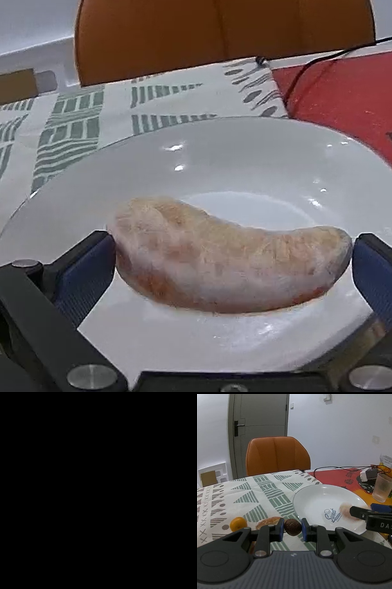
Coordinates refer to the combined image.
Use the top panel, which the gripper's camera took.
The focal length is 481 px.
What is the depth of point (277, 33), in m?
0.78
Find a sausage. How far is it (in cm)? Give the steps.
Location: (227, 263)
Endpoints: (115, 243), (336, 281)
Apparent size = sqrt((336 - 115)**2 + (281 - 243)**2) = 224 px
Physical size ~ 6.0 cm
Depth = focal length * physical size / apparent size = 481 * 6.0 / 224 = 12.9 cm
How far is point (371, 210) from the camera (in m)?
0.22
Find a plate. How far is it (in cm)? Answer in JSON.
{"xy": [221, 150], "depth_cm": 30.2}
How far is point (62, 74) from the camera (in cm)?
167.3
